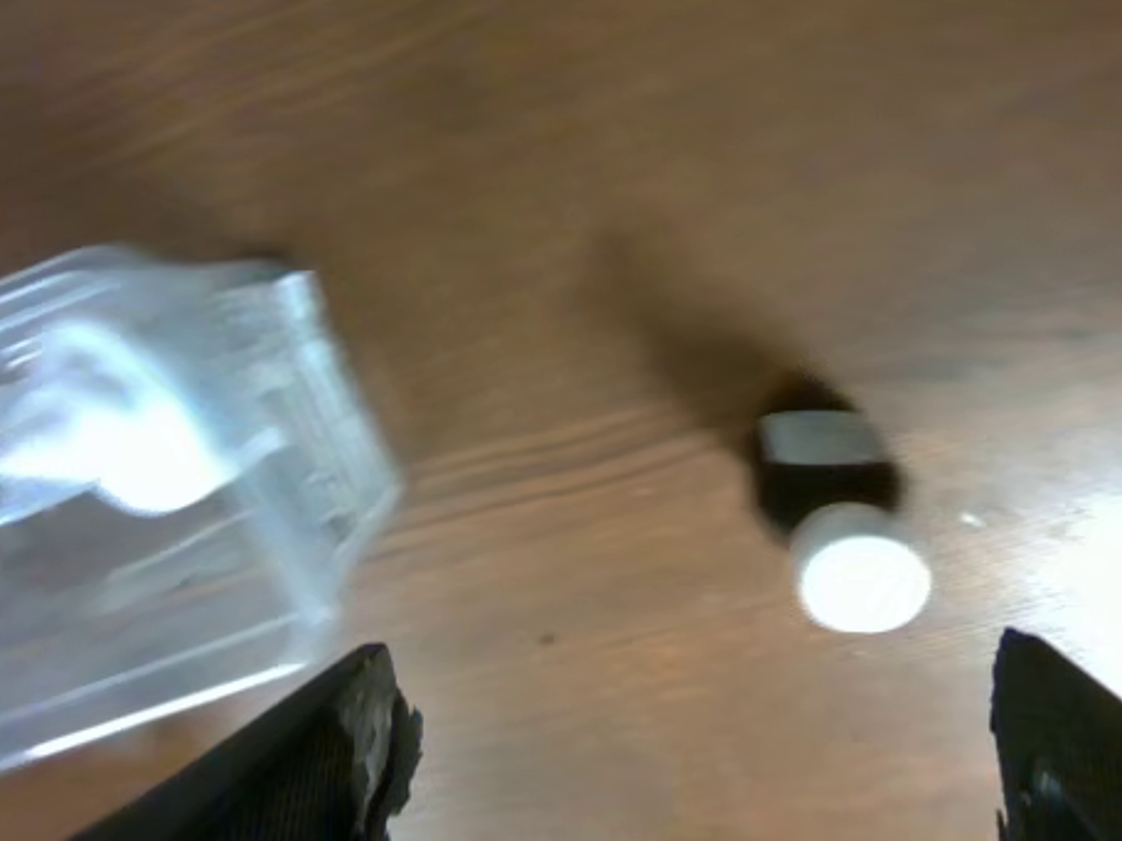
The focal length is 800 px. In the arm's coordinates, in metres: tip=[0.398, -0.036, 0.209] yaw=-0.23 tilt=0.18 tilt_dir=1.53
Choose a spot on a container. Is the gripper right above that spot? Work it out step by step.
Container: at (143, 483)
Spot straight below the gripper: (687, 343)
Error right in the picture ≈ -0.153 m
Error up in the picture ≈ -0.023 m
Picture right, in the arm's axes = (cos(yaw), sin(yaw)) = (cos(-0.23), sin(-0.23)) = (0.974, -0.228)
Picture up, in the arm's axes = (-sin(yaw), cos(yaw)) = (0.228, 0.974)
Move = error right × picture right + error up × picture up = -0.153 × (0.974, -0.228) + (-0.023) × (0.228, 0.974) = (-0.154, 0.012) m
Target = tip + move = (0.398, -0.036) + (-0.154, 0.012) = (0.244, -0.024) m
Length of the move = √((-0.154)² + 0.012²) = 0.154 m
Lined up (within 0.02 m)? 0.154 ≥ 0.02, so no
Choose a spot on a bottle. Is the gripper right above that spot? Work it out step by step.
Bottle: at (877, 596)
Spot straight below the gripper: (687, 343)
Error right in the picture ≈ 0.052 m
Error up in the picture ≈ -0.045 m
Picture right, in the arm's axes = (cos(yaw), sin(yaw)) = (cos(-0.23), sin(-0.23)) = (0.974, -0.228)
Picture up, in the arm's axes = (-sin(yaw), cos(yaw)) = (0.228, 0.974)
Move = error right × picture right + error up × picture up = 0.052 × (0.974, -0.228) + (-0.045) × (0.228, 0.974) = (0.040, -0.056) m
Target = tip + move = (0.398, -0.036) + (0.040, -0.056) = (0.438, -0.092) m
Length of the move = √(0.040² + (-0.056)²) = 0.069 m
Lined up (within 0.02 m)? 0.069 ≥ 0.02, so no
